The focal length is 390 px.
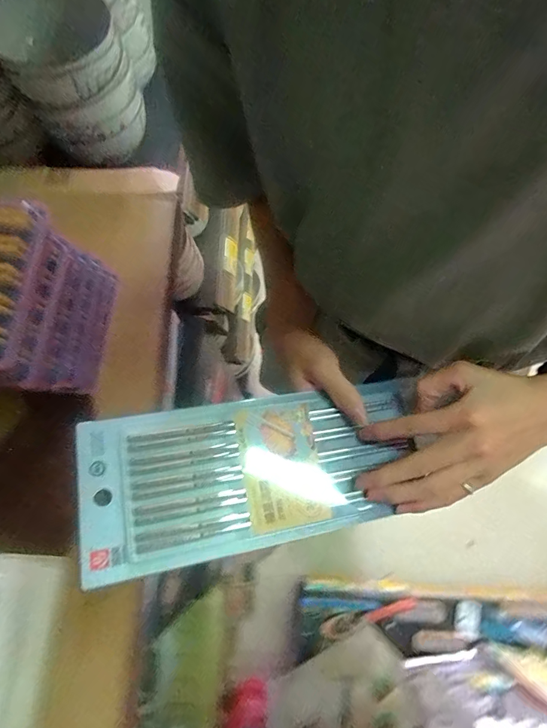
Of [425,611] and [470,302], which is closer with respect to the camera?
[470,302]

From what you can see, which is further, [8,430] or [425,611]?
[425,611]

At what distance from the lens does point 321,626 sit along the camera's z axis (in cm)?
106.3

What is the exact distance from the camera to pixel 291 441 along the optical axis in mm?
324

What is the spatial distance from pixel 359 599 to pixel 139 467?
1.081 m

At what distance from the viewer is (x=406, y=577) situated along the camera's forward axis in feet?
3.832

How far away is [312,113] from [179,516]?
28.9 cm

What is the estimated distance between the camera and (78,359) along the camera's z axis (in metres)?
0.310

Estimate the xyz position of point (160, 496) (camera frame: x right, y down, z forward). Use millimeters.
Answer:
(-85, 100, 293)

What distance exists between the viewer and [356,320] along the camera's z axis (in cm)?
36.6

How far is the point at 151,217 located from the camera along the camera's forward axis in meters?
0.387

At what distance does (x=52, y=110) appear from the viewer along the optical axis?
423 mm

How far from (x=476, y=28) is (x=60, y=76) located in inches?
15.73

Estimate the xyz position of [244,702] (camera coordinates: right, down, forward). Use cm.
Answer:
(-7.2, 84.3, 97.2)

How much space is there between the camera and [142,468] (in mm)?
296

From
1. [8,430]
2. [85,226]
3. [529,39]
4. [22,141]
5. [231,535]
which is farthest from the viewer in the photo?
[22,141]

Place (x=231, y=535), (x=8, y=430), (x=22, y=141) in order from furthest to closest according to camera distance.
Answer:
(x=22, y=141) → (x=8, y=430) → (x=231, y=535)

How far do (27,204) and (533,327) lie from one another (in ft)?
1.205

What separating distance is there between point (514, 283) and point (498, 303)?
0.082 feet

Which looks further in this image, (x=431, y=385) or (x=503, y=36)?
(x=431, y=385)

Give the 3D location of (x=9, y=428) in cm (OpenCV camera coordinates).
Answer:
(-22.3, 5.4, 32.9)

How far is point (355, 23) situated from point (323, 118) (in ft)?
0.174

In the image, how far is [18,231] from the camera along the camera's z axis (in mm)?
252
